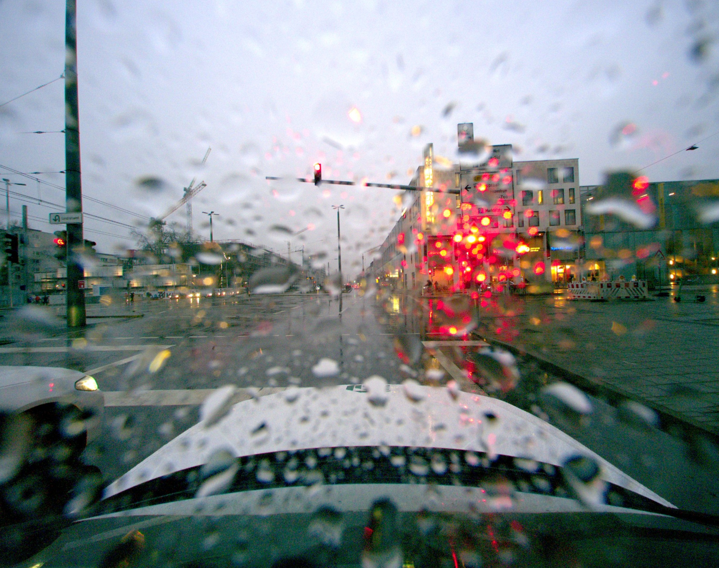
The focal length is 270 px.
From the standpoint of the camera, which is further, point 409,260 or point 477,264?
point 409,260

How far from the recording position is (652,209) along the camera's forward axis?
4718 centimetres

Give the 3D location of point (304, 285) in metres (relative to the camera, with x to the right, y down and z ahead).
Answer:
(-10.82, 0.60, 48.10)

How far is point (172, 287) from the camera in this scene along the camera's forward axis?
60.2 metres

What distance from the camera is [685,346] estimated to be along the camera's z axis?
5.14m

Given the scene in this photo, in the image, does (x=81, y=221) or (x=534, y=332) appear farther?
(x=81, y=221)

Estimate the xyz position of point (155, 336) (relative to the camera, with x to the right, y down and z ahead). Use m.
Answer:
(-6.14, 1.58, 7.88)

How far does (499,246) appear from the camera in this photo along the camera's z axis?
47.9m

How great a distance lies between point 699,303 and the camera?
11.5 meters

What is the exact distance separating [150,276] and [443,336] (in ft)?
265

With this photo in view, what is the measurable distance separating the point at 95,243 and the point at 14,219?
2.08 metres

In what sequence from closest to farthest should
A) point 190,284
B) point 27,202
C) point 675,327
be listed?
point 675,327, point 27,202, point 190,284

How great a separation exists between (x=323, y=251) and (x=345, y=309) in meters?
32.0

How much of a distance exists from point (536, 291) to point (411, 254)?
1255 inches

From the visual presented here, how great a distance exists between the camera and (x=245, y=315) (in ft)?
42.8

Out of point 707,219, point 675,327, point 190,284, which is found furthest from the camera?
point 190,284

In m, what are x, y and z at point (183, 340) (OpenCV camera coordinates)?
(-5.02, 1.59, 7.46)

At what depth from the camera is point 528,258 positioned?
47677 millimetres

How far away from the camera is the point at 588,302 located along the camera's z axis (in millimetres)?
15605

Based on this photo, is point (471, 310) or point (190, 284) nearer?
point (471, 310)

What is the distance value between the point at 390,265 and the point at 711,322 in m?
55.2

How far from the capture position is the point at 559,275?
47.5 meters

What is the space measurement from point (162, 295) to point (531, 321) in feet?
255
